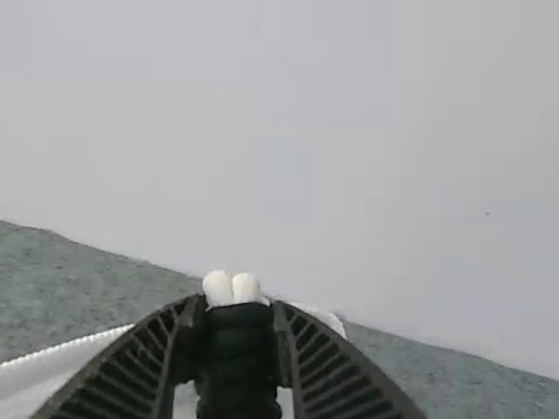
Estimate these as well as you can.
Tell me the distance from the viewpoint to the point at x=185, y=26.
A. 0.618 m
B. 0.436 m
B
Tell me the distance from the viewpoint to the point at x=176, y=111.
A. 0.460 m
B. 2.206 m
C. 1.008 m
A
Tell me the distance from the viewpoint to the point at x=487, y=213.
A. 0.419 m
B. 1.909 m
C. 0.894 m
A
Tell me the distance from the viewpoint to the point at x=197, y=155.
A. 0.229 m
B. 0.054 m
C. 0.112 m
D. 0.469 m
D
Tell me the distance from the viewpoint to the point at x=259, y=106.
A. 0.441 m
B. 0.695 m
A
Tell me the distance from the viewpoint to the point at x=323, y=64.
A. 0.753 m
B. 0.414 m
B
